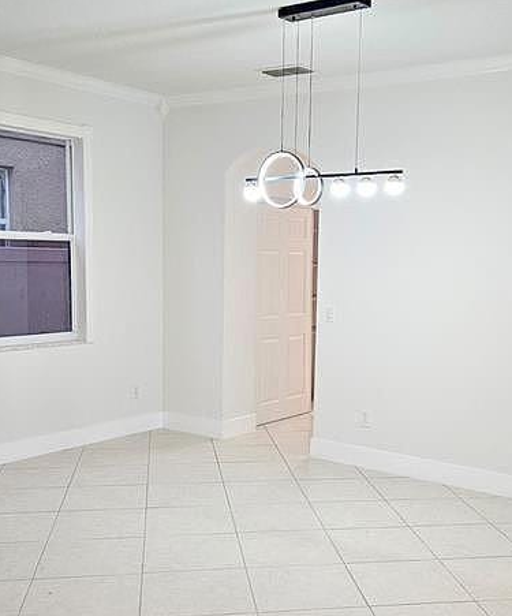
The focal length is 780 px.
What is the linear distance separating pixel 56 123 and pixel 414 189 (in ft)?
8.66

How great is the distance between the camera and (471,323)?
506 cm

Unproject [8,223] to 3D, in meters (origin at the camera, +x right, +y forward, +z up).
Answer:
(-1.76, 5.82, 0.60)

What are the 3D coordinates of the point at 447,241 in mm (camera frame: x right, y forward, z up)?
(1272, 5156, 445)

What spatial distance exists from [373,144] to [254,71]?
95 cm

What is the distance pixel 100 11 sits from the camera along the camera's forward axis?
13.8 ft

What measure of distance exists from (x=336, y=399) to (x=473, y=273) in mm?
1428

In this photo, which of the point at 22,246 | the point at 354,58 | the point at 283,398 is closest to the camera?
the point at 354,58

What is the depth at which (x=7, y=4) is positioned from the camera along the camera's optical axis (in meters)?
4.21

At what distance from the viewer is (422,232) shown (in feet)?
17.3

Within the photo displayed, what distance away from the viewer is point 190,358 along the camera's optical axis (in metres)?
6.67

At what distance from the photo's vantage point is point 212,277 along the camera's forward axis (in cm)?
649

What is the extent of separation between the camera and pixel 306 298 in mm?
7490

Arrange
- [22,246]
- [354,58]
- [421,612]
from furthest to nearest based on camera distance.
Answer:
[22,246]
[354,58]
[421,612]

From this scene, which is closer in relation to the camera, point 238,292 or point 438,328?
point 438,328

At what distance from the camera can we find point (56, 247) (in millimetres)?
6140

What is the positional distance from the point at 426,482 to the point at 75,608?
2678 mm

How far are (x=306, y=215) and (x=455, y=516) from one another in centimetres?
363

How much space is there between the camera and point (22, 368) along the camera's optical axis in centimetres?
578

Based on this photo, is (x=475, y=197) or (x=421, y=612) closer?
(x=421, y=612)

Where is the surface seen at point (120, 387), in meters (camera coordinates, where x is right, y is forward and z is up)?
(-1.10, 6.51, -0.65)

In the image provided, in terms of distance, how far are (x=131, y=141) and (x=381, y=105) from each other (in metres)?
2.12

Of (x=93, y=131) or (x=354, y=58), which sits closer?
(x=354, y=58)
